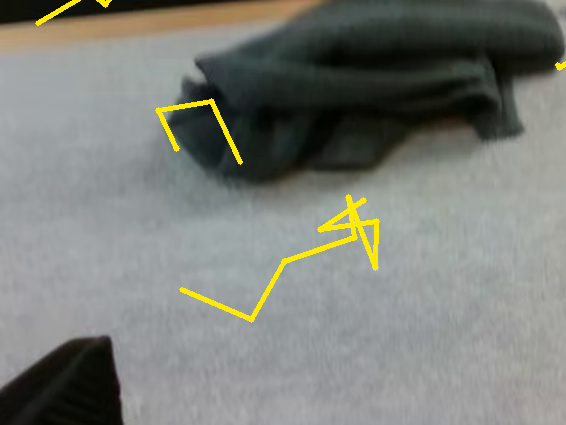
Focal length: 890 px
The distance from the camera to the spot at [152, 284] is 53 cm.
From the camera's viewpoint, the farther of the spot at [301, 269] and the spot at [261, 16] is the spot at [261, 16].
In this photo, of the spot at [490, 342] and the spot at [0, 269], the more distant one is the spot at [0, 269].
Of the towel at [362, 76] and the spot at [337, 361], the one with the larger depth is the towel at [362, 76].
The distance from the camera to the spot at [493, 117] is 57 cm.
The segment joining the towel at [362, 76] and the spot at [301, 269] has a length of 13 cm.
